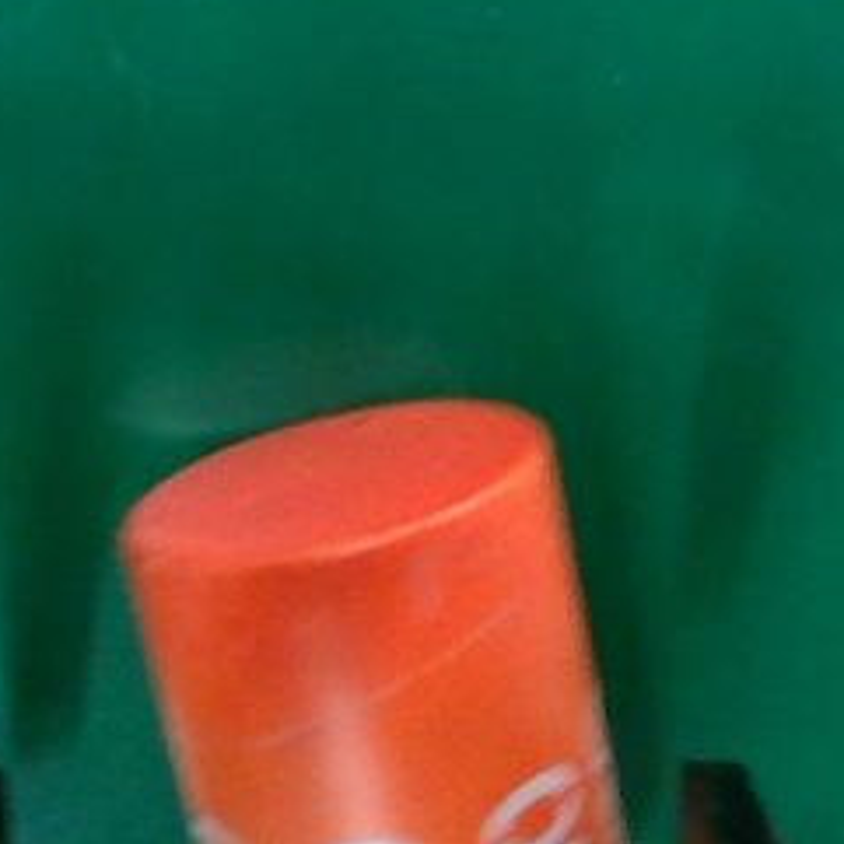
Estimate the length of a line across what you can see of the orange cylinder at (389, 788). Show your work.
True span: about 4.4 cm
Edges: (192, 825), (609, 748)
Span in pixels = sqrt((609 - 192)^2 + (825 - 748)^2) = 424 px
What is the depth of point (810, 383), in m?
0.173
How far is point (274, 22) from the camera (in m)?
0.154
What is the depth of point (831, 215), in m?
0.170
